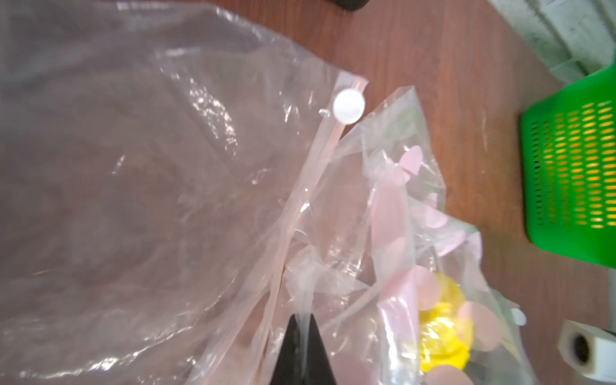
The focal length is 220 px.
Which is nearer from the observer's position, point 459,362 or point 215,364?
point 215,364

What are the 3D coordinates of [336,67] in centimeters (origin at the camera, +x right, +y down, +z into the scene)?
(2.8, -10.2, 18.1)

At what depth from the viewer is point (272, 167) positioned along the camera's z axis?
0.493ft

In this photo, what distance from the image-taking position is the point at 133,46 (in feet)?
0.40

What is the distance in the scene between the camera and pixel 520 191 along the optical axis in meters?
0.30

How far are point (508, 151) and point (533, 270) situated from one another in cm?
16.4

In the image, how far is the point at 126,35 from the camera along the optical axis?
0.12 meters

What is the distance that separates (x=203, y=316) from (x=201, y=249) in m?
0.04

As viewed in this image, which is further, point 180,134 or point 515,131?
point 515,131

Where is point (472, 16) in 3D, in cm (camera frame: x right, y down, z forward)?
(21.8, -21.9, 27.8)

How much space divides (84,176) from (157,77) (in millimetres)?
64

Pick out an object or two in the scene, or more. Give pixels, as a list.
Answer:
- yellow pear (440,336)

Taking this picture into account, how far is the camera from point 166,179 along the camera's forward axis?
12.6cm

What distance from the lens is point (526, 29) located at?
1.166ft

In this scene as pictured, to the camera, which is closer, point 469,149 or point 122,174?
point 122,174

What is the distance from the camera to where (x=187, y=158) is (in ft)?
0.43

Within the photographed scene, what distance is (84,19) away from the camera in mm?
113

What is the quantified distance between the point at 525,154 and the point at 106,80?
18.00 inches
